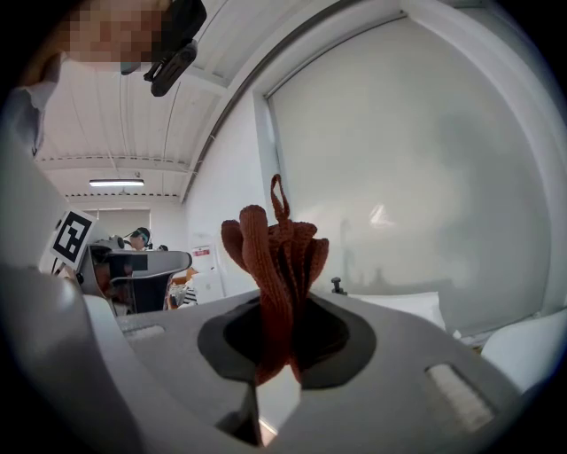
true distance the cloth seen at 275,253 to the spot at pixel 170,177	3.8 m
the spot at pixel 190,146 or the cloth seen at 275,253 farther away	The spot at pixel 190,146
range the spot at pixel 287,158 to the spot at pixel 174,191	3.9 m
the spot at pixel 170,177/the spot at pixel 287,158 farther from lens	The spot at pixel 170,177
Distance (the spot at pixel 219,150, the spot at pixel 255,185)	1.1 m
